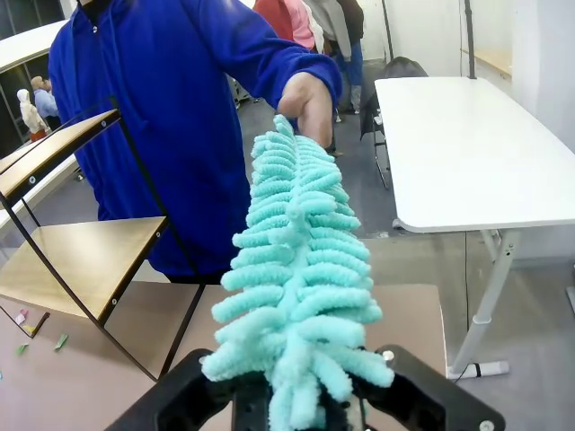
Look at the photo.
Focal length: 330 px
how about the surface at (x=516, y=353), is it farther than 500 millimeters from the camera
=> Yes.
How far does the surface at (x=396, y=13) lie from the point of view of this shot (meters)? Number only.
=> 2.742
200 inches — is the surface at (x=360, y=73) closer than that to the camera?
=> Yes.
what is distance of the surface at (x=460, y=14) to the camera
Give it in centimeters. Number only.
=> 248.5
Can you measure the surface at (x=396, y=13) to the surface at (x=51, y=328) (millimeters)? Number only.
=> 3671
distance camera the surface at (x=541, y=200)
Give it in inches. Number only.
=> 21.6
